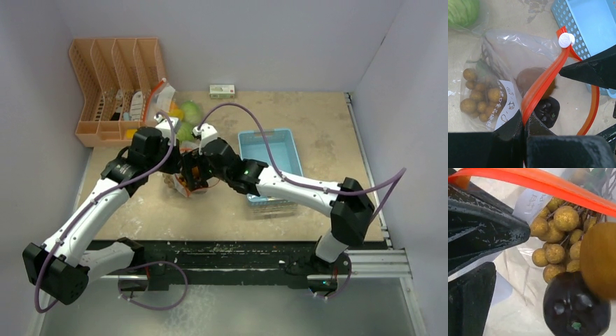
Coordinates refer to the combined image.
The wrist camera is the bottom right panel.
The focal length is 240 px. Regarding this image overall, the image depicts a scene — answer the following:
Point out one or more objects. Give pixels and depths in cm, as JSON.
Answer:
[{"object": "round orange-brown fruit", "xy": [614, 260], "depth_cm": 17.5}]

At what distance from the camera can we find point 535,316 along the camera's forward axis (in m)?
0.343

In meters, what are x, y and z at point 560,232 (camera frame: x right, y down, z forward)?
(0.031, -0.021, 0.261)

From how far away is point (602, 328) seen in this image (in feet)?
0.665

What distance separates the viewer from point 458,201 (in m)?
0.096

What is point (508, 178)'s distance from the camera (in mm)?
96

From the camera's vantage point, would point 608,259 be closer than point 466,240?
No

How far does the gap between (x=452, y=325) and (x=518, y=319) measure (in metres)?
0.259

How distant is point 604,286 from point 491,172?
126 millimetres

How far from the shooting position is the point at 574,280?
21.2 cm

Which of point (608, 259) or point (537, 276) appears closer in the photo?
point (608, 259)

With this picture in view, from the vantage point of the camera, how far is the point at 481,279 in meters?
0.133

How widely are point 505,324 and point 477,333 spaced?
24.0 centimetres

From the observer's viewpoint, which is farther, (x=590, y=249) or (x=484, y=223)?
(x=590, y=249)

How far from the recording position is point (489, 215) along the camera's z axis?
0.111m

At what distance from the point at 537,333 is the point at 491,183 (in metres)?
0.238

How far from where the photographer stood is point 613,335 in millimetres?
299

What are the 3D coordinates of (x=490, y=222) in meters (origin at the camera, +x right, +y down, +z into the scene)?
(-0.019, -0.014, 0.115)
